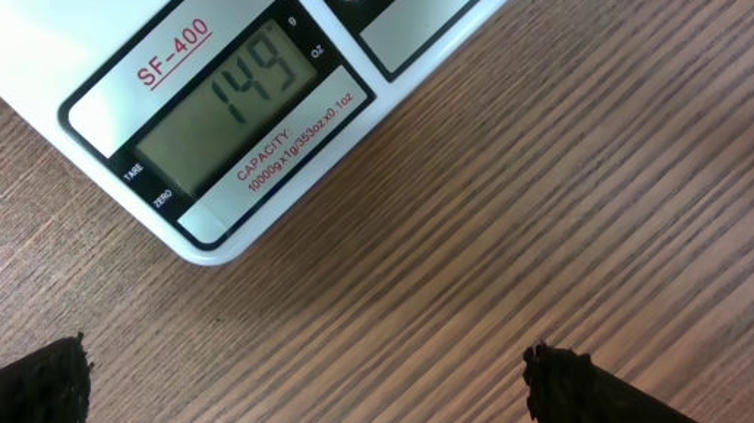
For the quickest grab of the display, should the gripper parked at the right or left edge of the picture be used?
[A] right
[B] left
[B] left
Laying a cloth over one half of the frame, right or left, which half leaves the part of the scale located at (x=204, y=57) uncovered?
[A] left
[B] right
[B] right
